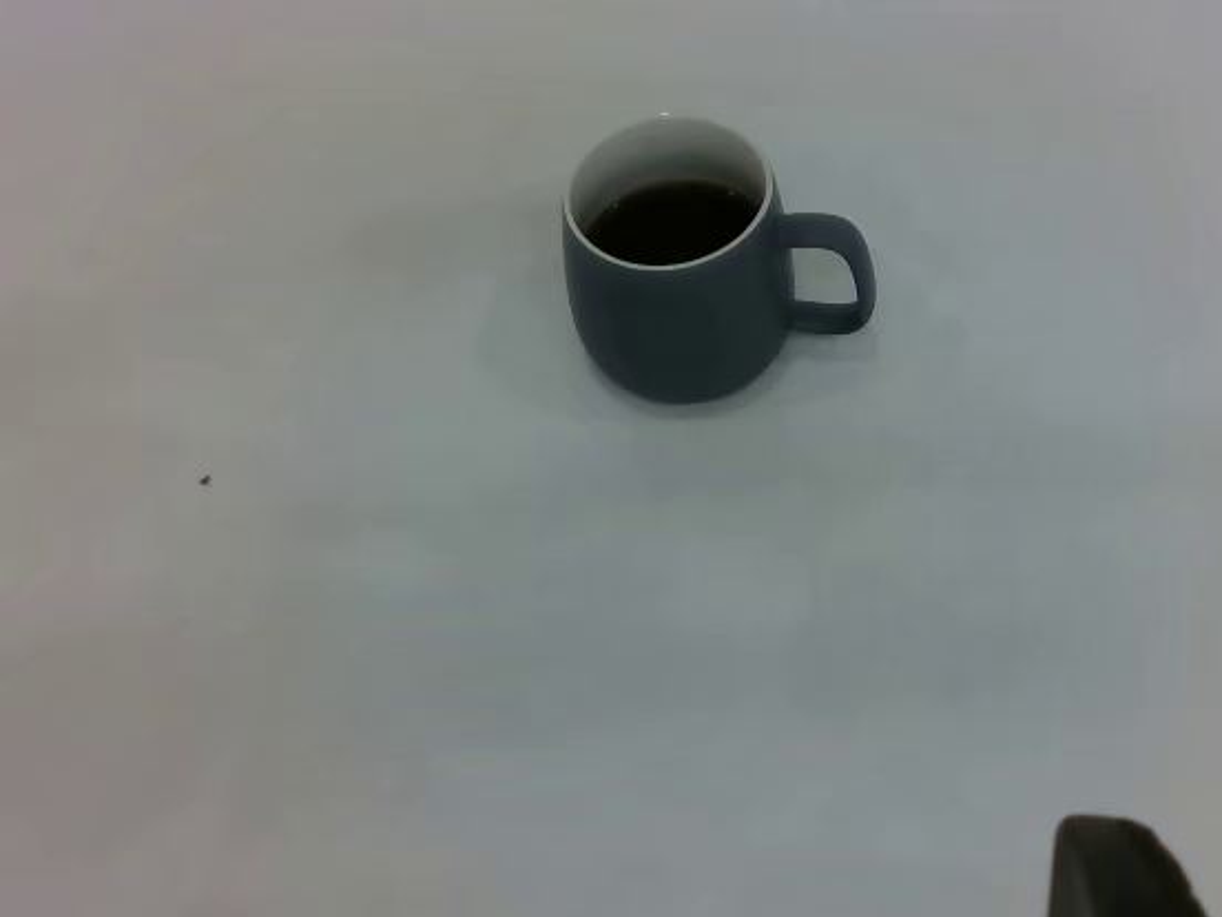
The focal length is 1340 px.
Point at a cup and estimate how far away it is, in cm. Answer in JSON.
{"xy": [676, 311], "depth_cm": 50.2}
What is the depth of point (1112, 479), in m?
0.529
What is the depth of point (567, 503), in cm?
54.1
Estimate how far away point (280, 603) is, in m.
0.527
